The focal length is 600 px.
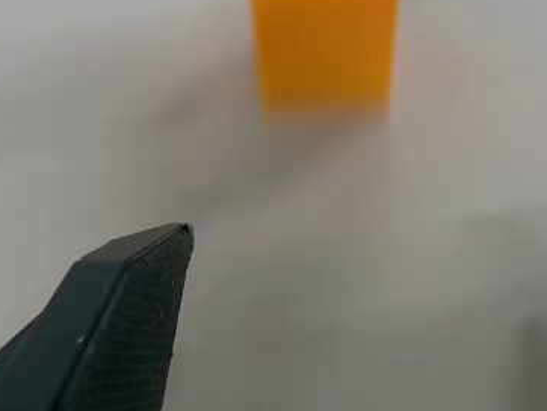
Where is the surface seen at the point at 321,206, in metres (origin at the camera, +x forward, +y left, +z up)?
(0.130, -0.011, 0.000)

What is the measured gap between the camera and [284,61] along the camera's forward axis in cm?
14.0

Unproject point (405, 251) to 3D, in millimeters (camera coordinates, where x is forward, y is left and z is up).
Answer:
(119, -27, -9)

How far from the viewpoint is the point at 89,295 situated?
0.234ft

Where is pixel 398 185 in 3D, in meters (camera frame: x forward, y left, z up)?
(0.132, -0.028, 0.005)

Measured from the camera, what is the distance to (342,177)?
135mm

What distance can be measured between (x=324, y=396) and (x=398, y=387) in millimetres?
13

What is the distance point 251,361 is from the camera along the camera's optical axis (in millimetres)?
105

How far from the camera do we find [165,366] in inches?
3.45

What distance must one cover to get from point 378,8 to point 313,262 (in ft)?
0.190

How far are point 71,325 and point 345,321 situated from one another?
5.6 centimetres

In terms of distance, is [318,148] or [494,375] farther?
[318,148]

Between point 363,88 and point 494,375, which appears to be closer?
point 494,375

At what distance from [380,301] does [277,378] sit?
25mm

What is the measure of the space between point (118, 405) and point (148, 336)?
12 millimetres

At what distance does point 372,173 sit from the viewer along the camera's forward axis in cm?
13.5

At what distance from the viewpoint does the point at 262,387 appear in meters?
0.101

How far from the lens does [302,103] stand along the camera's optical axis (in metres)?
0.150

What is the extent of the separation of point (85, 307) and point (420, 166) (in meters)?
0.087

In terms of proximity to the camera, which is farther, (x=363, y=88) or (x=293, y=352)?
(x=363, y=88)

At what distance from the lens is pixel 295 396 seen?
10.0 centimetres
